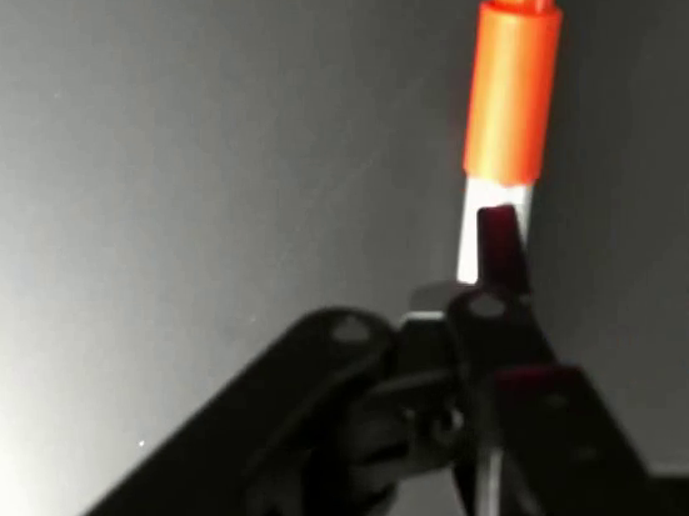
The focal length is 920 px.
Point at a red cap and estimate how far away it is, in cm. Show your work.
Pixel: (513, 85)
Endpoints: (473, 78), (550, 87)
Size in pixels = √((550 - 473)² + (87 - 78)²) = 78 px
True size ≈ 1.9 cm
Depth = focal length × true size / size in pixels = 920 × 1.9 / 78 = 22.4 cm
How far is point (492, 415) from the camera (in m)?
0.098
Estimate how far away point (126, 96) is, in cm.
23.0
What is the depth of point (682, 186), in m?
0.267
